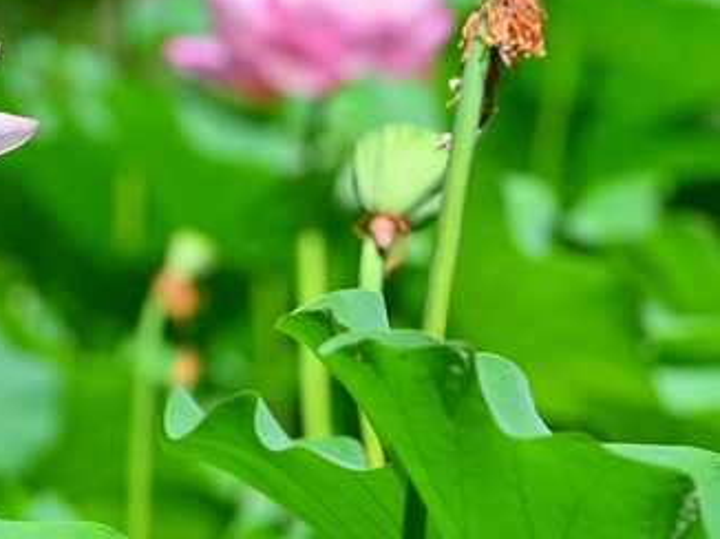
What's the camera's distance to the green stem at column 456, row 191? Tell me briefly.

Looking through the camera, the green stem at column 456, row 191 is about 1.56 meters away.

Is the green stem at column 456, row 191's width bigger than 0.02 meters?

no

